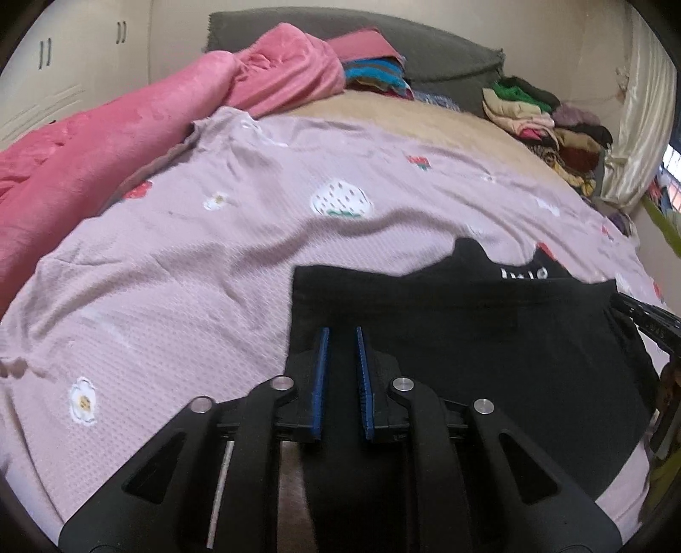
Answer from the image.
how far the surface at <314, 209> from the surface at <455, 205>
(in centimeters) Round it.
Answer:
About 19 cm.
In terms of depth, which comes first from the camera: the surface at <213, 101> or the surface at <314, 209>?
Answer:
The surface at <314, 209>.
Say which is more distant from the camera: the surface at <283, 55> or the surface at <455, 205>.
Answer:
The surface at <283, 55>.
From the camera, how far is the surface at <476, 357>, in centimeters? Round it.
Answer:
About 14 cm.
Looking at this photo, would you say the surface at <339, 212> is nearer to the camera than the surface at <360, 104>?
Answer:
Yep.
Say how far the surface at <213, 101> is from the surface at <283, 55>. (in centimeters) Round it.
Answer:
About 63 cm.
